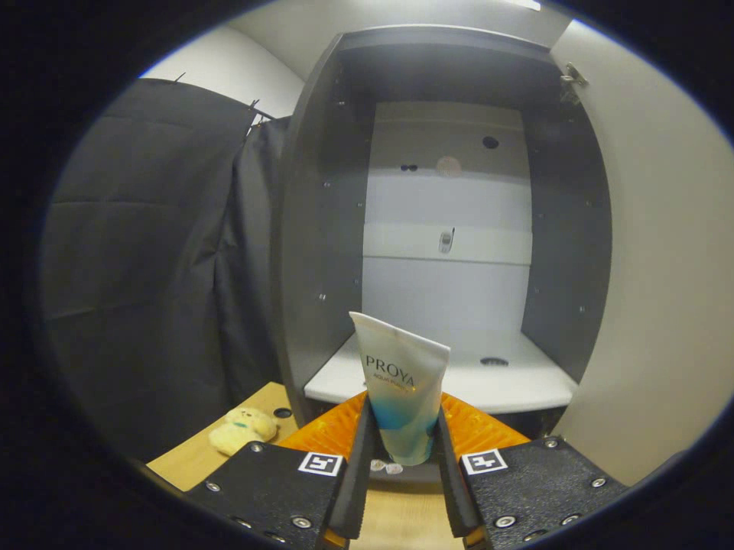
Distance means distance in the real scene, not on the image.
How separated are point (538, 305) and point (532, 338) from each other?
7.0 centimetres

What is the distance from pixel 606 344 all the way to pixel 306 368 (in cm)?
35.2

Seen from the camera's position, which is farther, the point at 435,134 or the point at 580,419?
the point at 435,134

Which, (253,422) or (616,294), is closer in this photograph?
(616,294)

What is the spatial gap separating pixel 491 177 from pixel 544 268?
0.23 m

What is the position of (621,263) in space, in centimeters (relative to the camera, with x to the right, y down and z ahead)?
(26.5, -1.8, 16.0)

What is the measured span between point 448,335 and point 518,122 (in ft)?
1.88

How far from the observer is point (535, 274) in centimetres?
39.1

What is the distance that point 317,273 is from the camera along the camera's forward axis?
1.028ft

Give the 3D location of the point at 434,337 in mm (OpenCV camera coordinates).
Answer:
(119, 129, 424)

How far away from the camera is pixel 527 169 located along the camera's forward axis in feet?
1.32

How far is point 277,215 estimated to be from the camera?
23.1 centimetres

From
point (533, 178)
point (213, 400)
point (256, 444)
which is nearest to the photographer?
point (256, 444)

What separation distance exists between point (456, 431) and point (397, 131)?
1.919 feet

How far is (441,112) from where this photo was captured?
43.7cm

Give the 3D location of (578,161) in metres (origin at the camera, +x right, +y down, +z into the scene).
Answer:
(0.291, -0.198, 0.226)

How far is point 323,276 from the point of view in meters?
0.33

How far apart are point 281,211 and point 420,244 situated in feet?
0.98

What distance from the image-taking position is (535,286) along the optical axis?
38.7 cm

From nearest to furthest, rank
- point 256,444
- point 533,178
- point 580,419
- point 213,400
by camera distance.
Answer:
point 256,444 < point 580,419 < point 533,178 < point 213,400

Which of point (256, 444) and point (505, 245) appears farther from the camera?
point (505, 245)

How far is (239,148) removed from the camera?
0.81 m

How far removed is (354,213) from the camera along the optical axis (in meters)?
0.43
